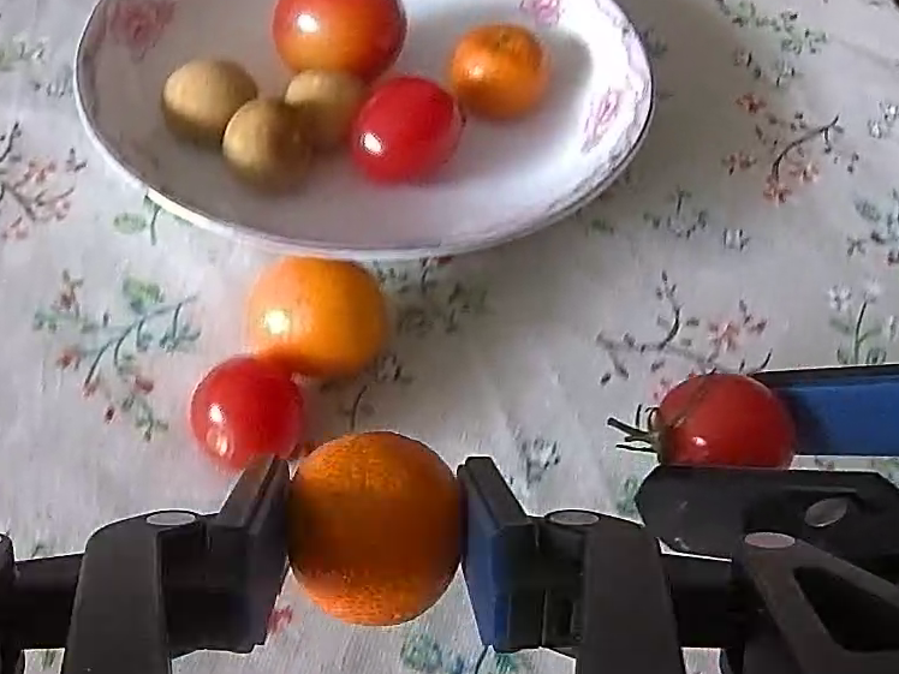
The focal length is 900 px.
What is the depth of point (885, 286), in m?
0.26
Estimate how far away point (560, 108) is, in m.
0.29
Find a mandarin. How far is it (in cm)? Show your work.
Location: (370, 503)
Endpoints: (374, 431), (374, 625)
Apparent span = 625 - 431 = 194 px
Real span ≈ 3.0 cm
Depth = focal length * real span / apparent span = 900 * 3.0 / 194 = 13.9 cm
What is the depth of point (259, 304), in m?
0.22
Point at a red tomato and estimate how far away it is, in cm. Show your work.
Location: (337, 16)
Endpoints: (275, 13), (405, 27)
Apparent span = sqrt((405 - 275)^2 + (27 - 13)^2) = 131 px
Real span ≈ 4.2 cm
Depth = focal length * real span / apparent span = 900 * 4.2 / 131 = 28.9 cm
